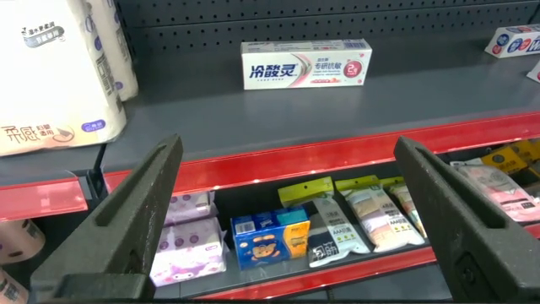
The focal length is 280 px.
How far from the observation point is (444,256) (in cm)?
9.2

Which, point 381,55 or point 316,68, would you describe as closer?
point 316,68

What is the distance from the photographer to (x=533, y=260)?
6.9 centimetres

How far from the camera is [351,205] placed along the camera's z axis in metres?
0.77

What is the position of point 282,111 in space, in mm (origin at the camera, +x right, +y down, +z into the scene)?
(18, -65, 388)

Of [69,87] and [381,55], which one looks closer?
[69,87]

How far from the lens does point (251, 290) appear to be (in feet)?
2.06

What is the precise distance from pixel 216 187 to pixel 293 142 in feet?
0.37

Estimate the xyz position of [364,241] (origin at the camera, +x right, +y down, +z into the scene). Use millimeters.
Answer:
(240, 208, 683)

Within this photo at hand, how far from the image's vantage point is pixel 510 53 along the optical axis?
513 mm

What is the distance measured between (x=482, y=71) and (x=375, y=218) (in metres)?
0.41

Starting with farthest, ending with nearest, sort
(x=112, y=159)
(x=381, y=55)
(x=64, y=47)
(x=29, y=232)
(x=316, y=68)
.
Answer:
1. (x=29, y=232)
2. (x=381, y=55)
3. (x=316, y=68)
4. (x=112, y=159)
5. (x=64, y=47)

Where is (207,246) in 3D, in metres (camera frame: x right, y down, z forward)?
(-0.135, 0.191, 0.592)

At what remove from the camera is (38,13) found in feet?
0.83

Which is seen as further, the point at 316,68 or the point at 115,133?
the point at 316,68

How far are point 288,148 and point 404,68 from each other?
0.995ft

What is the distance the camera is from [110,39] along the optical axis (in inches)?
14.22

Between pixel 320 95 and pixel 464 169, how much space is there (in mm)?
660

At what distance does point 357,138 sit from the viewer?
1.142 feet

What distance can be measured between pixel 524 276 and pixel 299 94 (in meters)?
0.38

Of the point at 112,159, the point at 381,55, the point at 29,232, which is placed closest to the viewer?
the point at 112,159

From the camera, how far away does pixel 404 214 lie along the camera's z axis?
2.473ft
